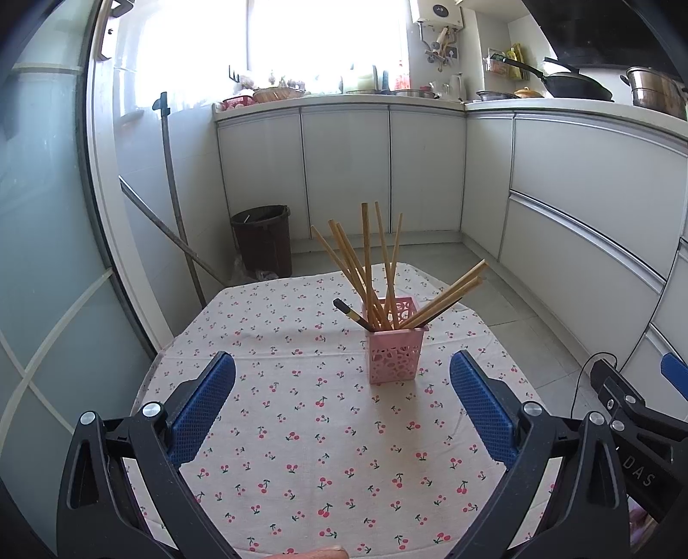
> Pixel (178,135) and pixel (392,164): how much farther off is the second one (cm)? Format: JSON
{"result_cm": 47.5}
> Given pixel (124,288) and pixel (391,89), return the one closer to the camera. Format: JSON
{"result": "pixel (124,288)"}
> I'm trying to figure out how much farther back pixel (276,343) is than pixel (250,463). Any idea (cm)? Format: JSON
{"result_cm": 18.9}
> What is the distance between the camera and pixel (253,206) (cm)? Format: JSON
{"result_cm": 119.4}
